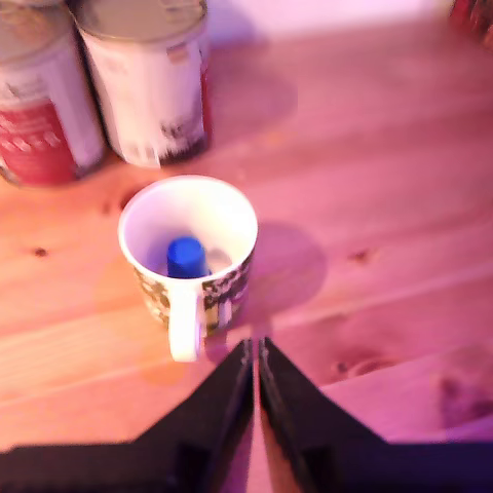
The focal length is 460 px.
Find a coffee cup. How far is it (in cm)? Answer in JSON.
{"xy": [213, 220], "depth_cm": 31.9}
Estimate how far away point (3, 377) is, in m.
0.302
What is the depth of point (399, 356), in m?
0.316
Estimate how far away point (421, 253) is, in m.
0.370
